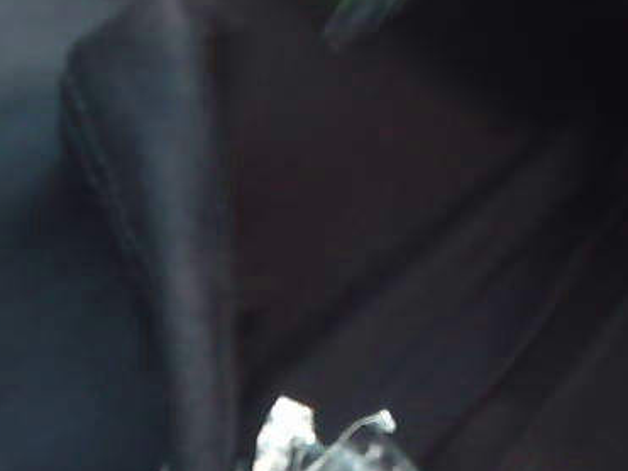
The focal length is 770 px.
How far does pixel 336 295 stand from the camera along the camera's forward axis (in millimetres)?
162

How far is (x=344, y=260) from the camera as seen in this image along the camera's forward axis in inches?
6.58

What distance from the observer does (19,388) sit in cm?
15.4

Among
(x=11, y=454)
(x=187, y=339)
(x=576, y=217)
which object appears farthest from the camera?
(x=576, y=217)

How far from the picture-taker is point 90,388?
0.515ft

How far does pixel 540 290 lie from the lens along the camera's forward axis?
0.19 m

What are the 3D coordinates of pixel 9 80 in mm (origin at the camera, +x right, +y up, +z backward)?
(-63, 32, -155)

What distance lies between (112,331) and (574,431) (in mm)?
100

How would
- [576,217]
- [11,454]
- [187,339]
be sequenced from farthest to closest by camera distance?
[576,217]
[11,454]
[187,339]

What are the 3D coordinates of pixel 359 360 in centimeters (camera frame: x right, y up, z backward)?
(0.9, -2.5, -15.7)

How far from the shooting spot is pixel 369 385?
0.15m

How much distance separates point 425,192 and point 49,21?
0.10m

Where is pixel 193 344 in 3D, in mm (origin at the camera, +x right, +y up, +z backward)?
(-17, -15, -108)

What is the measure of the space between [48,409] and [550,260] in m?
0.12

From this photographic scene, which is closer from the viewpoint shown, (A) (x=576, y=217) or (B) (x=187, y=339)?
(B) (x=187, y=339)

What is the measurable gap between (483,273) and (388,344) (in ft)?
0.11

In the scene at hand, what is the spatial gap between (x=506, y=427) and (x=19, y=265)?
0.11 meters

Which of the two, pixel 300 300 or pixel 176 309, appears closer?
pixel 176 309

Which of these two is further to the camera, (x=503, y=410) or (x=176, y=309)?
(x=503, y=410)

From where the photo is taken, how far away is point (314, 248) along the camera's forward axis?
0.17 metres

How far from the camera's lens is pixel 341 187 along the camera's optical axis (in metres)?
0.17

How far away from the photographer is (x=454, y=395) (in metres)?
0.16
